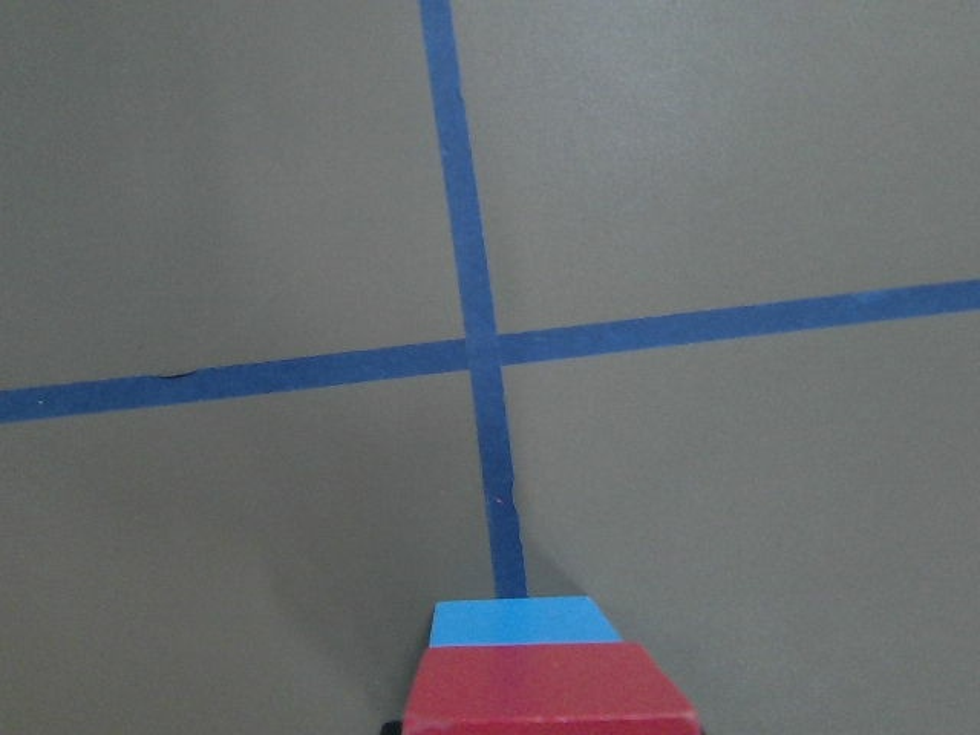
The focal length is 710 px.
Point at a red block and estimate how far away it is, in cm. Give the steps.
Position in the image: (570, 688)
Edge pixels: (412, 689), (677, 689)
Apparent size = 677 − 412 = 265 px
Real size ≈ 5.2 cm
Distance = focal length × real size ÷ apparent size = 710 × 5.2 ÷ 265 = 13.9 cm
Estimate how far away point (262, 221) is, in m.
0.224
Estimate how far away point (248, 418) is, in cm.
22.0
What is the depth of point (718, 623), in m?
0.220
